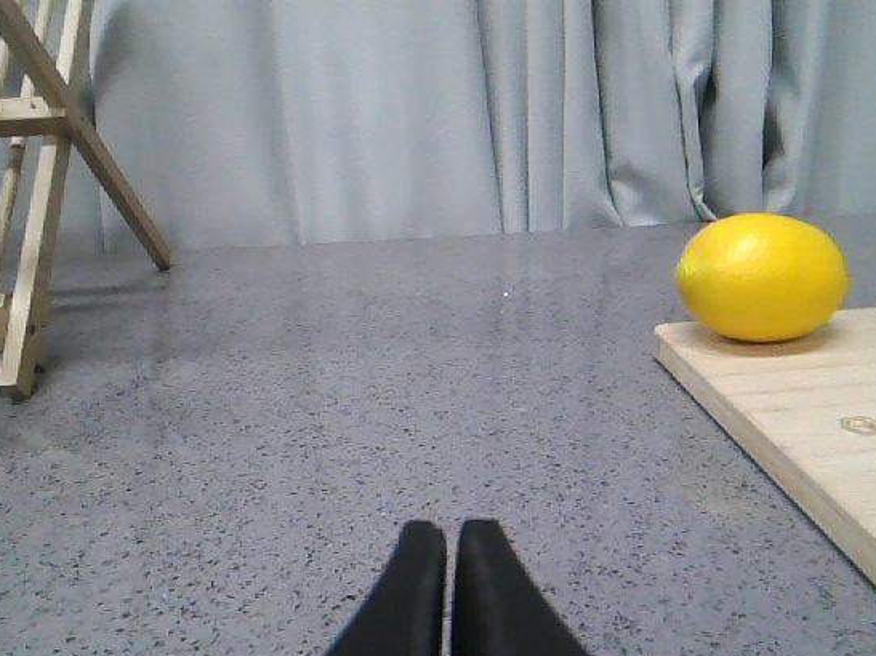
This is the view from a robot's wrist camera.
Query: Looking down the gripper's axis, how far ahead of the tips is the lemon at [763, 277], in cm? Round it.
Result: 26 cm
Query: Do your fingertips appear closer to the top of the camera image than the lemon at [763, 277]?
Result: no
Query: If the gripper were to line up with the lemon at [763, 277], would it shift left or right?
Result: right
